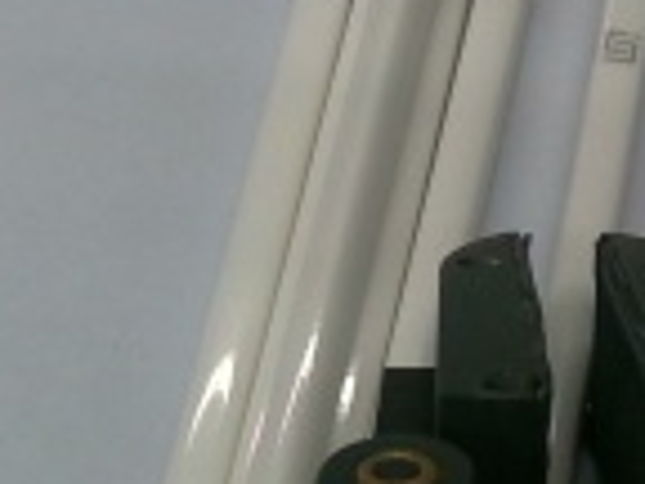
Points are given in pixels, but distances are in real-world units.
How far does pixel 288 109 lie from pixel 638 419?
0.218 ft

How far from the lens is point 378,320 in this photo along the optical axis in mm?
112

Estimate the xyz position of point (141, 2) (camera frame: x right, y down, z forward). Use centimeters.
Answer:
(-2.5, -3.4, 14.5)

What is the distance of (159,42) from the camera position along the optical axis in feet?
0.47

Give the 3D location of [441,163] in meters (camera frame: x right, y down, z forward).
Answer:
(0.015, -0.010, 0.120)

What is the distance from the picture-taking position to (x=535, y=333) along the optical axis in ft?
0.27

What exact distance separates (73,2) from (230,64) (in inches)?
1.02

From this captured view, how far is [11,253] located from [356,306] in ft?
0.15

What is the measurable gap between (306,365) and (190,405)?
0.047 feet

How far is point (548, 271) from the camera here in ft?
0.35

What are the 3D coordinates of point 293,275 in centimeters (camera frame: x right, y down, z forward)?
(-0.3, 0.4, 11.5)

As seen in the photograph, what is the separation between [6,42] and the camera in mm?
145

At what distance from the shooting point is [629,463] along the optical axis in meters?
0.08

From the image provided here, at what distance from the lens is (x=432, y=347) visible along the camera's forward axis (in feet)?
0.35

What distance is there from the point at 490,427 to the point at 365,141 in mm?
52

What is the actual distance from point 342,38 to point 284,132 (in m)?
0.02

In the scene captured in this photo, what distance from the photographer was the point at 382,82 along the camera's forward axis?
0.394 feet

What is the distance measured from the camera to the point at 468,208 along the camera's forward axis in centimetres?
11.7
